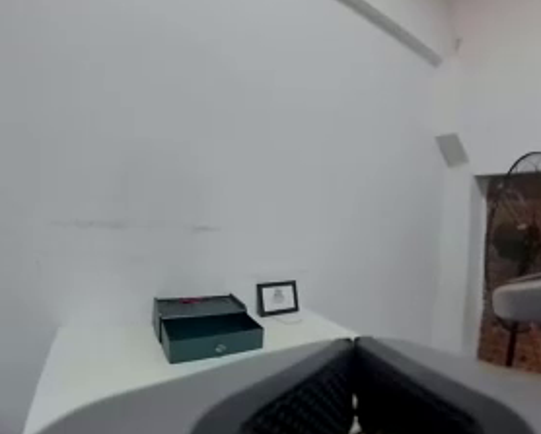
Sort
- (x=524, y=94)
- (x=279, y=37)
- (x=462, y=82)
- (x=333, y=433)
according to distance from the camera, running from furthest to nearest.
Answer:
1. (x=462, y=82)
2. (x=524, y=94)
3. (x=279, y=37)
4. (x=333, y=433)

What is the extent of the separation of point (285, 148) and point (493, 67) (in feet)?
4.693

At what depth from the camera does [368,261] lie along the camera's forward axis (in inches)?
48.53

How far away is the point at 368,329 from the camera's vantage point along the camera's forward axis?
1240 mm

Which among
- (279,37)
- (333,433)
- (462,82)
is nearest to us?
(333,433)

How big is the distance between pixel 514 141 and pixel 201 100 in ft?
5.101

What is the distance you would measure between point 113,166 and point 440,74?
178.2cm

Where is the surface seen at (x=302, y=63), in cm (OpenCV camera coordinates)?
(10.5, -59.5, 104.9)

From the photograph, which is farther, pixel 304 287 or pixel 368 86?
pixel 368 86

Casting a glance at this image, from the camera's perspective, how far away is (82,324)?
0.761m

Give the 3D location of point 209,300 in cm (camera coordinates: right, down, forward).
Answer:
(-19.0, 25.3, 89.7)

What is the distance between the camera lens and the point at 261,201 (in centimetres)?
99.8

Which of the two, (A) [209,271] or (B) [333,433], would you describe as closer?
(B) [333,433]

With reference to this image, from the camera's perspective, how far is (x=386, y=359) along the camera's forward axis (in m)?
0.086

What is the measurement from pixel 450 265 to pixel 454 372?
1745 mm

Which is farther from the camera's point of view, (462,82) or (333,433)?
(462,82)

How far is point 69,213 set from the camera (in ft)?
2.450

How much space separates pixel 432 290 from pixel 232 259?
3.907 ft

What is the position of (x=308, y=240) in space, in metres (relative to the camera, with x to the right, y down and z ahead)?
(0.139, 0.088, 1.088)

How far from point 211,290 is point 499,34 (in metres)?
2.076

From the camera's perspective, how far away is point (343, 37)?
1.140 meters

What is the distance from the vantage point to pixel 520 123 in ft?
3.836

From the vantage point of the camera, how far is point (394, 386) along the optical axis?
0.261 feet
